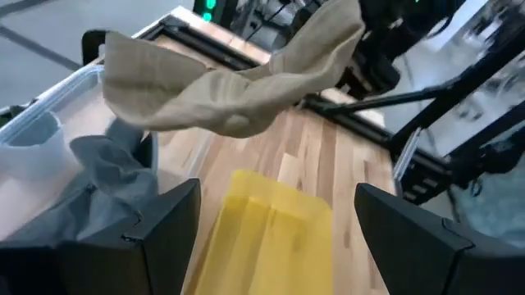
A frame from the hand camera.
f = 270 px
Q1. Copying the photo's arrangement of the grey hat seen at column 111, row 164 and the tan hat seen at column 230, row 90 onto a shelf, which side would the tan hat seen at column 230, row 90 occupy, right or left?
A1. Right

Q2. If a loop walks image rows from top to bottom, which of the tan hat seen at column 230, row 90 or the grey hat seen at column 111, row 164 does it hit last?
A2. The grey hat

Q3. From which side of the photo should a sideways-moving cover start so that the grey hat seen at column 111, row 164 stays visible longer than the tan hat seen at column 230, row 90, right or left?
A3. Right

